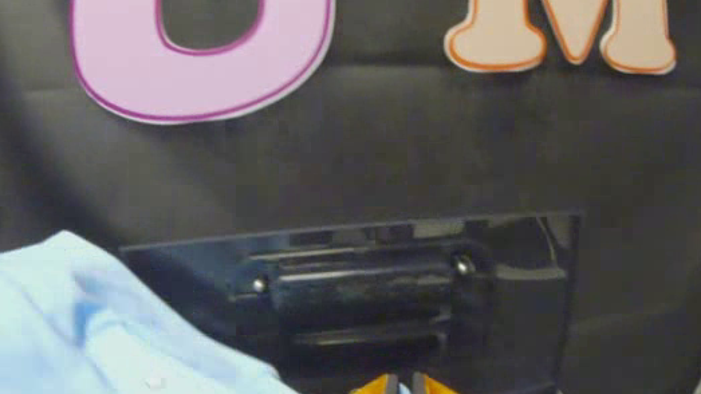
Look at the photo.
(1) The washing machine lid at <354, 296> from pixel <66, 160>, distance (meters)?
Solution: 0.339 meters
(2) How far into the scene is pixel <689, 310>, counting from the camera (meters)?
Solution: 0.583 meters
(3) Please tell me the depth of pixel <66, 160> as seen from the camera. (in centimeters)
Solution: 39.1 centimeters
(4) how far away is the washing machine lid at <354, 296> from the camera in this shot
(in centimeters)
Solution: 31.2 centimeters
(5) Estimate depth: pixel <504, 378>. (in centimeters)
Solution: 35.5 centimeters
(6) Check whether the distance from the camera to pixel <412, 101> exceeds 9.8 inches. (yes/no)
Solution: yes
